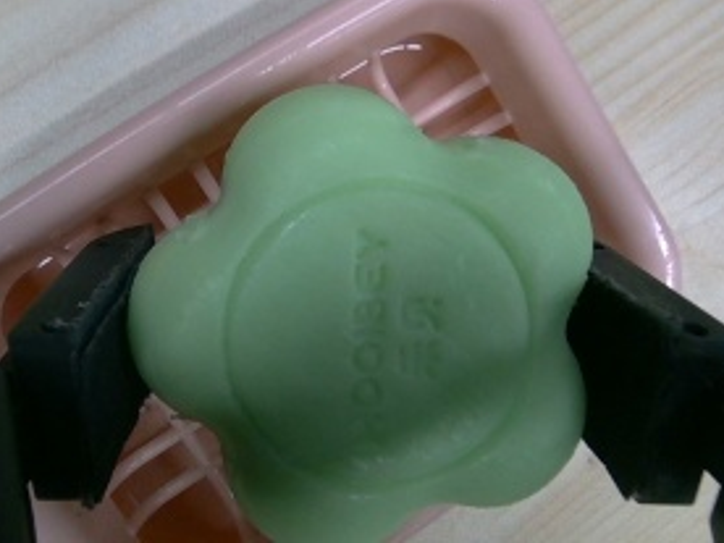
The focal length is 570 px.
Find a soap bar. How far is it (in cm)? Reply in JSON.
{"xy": [350, 305], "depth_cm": 7.1}
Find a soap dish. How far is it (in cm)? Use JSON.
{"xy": [436, 38], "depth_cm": 11.2}
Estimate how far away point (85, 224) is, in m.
0.095
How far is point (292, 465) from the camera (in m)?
0.074
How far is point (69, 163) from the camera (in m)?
0.093
